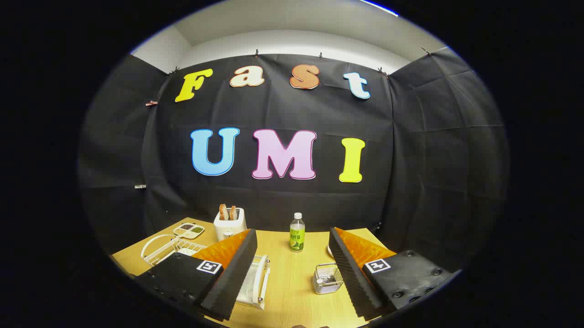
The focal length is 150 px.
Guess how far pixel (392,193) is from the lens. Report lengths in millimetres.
873 millimetres
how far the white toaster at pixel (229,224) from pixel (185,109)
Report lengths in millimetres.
877 millimetres
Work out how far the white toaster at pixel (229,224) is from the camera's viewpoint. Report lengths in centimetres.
47.8 centimetres
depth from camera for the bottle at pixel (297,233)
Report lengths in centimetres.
51.2 centimetres
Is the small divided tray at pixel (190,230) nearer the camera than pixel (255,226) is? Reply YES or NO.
YES
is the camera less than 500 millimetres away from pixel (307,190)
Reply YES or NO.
NO
